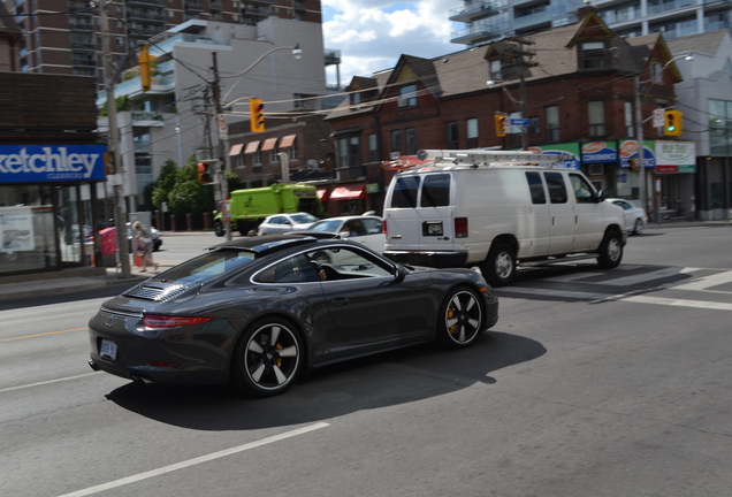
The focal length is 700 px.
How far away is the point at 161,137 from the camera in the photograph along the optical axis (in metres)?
76.6

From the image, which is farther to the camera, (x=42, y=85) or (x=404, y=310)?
(x=42, y=85)

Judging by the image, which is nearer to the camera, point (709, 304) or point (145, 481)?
point (145, 481)

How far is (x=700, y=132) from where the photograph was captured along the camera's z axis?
152ft

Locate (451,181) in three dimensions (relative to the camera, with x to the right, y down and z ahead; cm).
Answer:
(152, -119, 1236)

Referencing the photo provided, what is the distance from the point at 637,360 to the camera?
6996 millimetres

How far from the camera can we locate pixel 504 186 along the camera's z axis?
12.9m

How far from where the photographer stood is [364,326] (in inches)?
270

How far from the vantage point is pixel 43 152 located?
2050cm

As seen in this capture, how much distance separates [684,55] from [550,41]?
9343 millimetres

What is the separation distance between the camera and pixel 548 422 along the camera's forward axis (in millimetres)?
5223

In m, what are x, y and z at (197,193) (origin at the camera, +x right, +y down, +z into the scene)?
(-15.39, -4.99, 63.62)

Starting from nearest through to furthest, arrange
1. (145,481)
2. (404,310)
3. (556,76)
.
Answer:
(145,481) < (404,310) < (556,76)

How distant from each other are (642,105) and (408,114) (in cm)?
1539

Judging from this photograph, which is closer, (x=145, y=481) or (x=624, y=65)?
(x=145, y=481)

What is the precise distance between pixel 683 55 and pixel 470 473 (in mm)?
43922

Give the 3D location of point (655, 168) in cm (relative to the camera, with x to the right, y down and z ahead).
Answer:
(1778, -491, 4281)

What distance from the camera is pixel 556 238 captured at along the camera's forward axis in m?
13.7

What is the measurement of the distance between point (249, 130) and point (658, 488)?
215 feet

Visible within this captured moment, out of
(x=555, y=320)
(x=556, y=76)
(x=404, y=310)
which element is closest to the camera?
(x=404, y=310)

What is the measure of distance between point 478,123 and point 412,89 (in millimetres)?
6223

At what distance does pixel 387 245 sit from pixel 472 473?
9.53 m

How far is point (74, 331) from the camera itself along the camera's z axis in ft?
35.1
